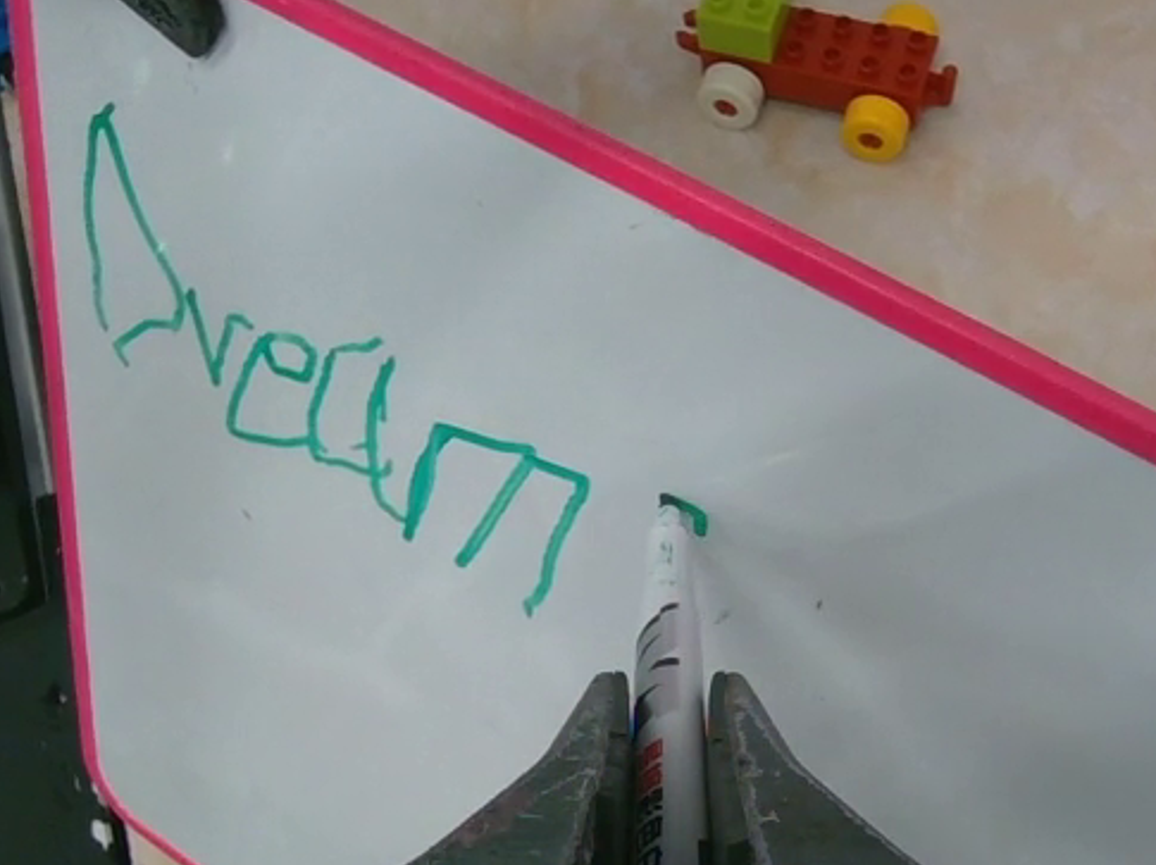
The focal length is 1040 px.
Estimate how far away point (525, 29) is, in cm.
47.6
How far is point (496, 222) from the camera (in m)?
0.185
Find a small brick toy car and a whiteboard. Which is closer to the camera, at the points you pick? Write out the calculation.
Small brick toy car: at (785, 53), depth ≈ 42.5 cm
Whiteboard: at (1145, 689), depth ≈ 17.0 cm
Depths: 17.0 < 42.5
Closer: whiteboard
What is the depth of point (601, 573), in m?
0.212
